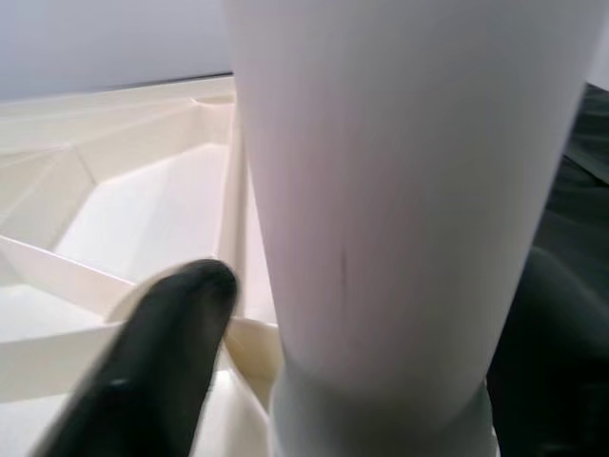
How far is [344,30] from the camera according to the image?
3.6 cm

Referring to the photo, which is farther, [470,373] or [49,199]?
[49,199]

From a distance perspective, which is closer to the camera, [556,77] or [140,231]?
[556,77]

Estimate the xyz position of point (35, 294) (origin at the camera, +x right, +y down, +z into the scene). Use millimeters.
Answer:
(-119, 32, 170)

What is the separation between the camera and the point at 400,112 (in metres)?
0.037

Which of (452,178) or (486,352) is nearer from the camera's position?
(452,178)

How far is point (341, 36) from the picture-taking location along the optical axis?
3.6cm

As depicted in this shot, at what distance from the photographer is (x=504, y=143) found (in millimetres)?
40

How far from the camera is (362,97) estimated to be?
3.8 centimetres

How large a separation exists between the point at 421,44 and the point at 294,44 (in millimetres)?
14

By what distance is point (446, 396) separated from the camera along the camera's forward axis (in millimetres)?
61

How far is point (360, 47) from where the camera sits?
0.117 ft

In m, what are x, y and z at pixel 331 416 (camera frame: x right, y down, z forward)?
(0.005, 0.033, 0.065)

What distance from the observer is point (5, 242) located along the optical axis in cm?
17.7

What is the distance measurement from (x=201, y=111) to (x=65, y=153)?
98 mm

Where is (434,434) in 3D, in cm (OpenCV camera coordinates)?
(2.2, 3.6, 6.4)

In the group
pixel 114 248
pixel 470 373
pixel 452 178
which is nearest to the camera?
pixel 452 178

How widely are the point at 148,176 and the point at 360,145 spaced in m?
0.242

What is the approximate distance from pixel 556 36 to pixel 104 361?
73mm

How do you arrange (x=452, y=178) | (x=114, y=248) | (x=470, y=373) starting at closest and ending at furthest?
(x=452, y=178) < (x=470, y=373) < (x=114, y=248)

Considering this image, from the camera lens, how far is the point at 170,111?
0.945 feet

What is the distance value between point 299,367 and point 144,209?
0.188 m
